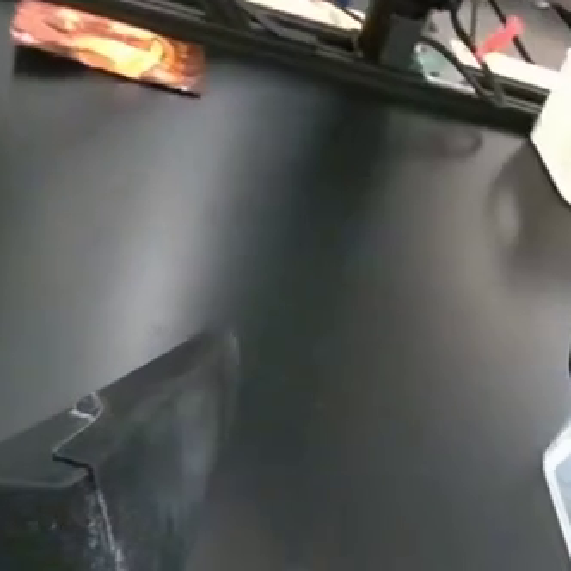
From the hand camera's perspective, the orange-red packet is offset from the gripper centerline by 5.7 cm up.
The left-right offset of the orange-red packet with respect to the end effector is 18.5 cm to the left.
